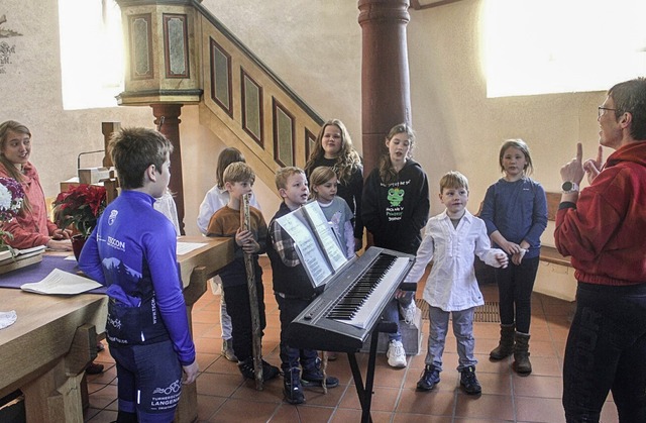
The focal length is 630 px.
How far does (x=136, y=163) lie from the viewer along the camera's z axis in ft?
7.91

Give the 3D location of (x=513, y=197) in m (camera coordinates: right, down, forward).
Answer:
(1.25, -0.09, 4.13)

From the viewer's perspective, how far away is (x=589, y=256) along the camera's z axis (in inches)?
93.0

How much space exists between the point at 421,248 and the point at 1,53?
7.19 meters

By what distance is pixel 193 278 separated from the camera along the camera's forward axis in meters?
3.21

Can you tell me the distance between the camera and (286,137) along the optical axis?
22.5 feet

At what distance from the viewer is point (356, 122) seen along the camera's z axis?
25.7 ft

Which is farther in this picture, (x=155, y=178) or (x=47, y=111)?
(x=47, y=111)

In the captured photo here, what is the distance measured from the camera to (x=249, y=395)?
3893mm

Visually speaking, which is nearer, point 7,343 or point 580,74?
point 7,343

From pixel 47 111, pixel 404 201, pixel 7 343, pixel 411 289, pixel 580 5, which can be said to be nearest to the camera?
pixel 7 343

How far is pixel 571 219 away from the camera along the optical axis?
2404 mm

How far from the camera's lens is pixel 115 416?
3666mm

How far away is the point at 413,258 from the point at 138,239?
1506mm

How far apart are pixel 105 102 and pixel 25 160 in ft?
20.1

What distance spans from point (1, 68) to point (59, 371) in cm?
744

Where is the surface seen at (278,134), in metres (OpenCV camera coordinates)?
(-0.49, -0.84, 6.88)

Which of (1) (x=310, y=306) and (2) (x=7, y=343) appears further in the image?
(1) (x=310, y=306)

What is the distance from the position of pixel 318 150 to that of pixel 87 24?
663 centimetres

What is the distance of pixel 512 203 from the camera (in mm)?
4133

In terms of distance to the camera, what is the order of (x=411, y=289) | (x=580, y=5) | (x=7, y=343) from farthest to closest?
1. (x=580, y=5)
2. (x=411, y=289)
3. (x=7, y=343)

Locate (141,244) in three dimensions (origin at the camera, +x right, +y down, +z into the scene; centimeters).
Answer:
(-68, 12, 235)

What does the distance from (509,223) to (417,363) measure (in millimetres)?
1138
